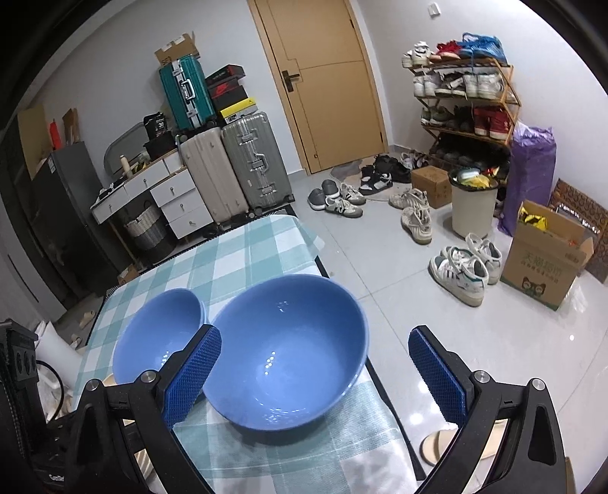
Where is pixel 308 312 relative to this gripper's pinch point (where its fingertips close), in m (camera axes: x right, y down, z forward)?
(-0.010, 0.029, 0.172)

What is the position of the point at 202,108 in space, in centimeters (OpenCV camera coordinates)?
(-88.9, -121.2, 138.1)

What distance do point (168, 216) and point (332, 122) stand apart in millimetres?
2066

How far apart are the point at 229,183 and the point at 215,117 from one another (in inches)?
23.44

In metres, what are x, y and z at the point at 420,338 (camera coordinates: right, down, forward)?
(0.048, 0.035, 0.095)

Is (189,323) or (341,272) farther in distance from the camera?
(341,272)

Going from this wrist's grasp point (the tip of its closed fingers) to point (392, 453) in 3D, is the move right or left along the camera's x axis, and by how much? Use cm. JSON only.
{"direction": "right", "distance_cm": 8.2}

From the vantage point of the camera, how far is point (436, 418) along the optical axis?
0.53m

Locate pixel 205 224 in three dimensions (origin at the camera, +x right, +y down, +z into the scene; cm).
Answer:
(-99.0, -34.2, 191.4)

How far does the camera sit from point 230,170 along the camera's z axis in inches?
66.85

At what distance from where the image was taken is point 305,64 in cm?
189.6

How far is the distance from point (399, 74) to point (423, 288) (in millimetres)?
2392

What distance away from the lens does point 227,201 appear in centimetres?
184.2

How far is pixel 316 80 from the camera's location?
204.5cm

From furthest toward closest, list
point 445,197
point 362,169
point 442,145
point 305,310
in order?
point 362,169, point 442,145, point 445,197, point 305,310

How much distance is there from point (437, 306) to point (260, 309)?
0.80 meters

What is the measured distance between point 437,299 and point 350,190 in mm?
1135

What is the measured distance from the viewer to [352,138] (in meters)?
2.56

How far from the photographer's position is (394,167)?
1.80m

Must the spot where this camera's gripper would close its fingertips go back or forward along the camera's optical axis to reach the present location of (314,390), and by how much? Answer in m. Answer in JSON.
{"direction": "forward", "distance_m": 0.113}

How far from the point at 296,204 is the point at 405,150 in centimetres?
155.3

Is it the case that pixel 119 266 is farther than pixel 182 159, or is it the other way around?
pixel 119 266

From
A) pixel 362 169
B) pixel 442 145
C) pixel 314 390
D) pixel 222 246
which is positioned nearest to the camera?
pixel 314 390

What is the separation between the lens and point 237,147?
5.242 ft

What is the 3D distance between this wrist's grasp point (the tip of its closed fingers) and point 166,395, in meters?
0.09

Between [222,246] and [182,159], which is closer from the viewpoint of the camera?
[222,246]

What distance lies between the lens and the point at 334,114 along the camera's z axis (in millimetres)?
2344
